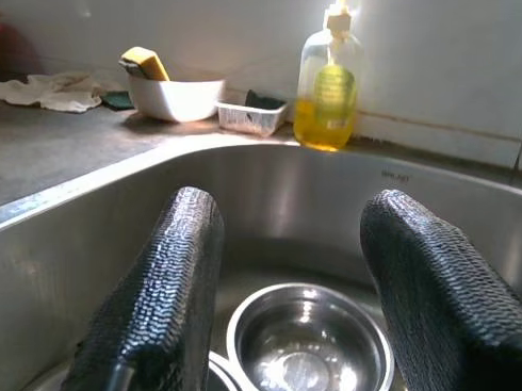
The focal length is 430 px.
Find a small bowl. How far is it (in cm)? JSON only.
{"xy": [309, 351], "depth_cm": 47.5}
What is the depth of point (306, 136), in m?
0.519
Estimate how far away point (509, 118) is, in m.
0.476
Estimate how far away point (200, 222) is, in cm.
8.2
